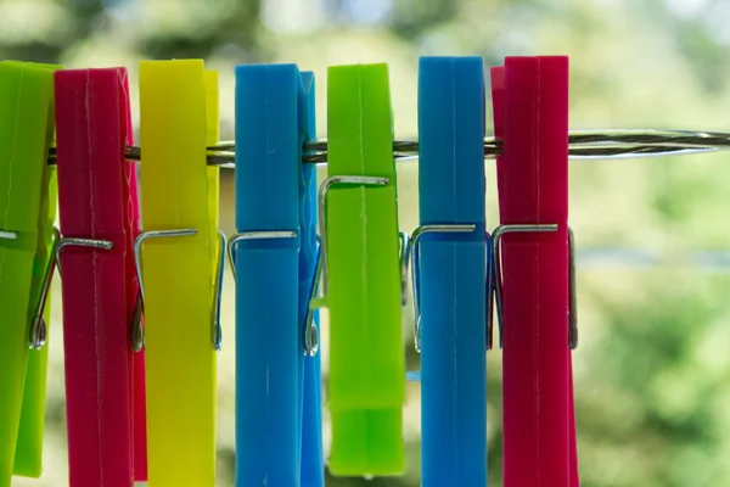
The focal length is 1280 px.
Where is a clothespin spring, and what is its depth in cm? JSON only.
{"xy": [416, 264], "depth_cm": 22.5}
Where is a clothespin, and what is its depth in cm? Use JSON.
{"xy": [361, 273], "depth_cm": 21.9}
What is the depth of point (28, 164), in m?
0.23
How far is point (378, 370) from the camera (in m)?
0.22
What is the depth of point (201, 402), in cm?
22.4
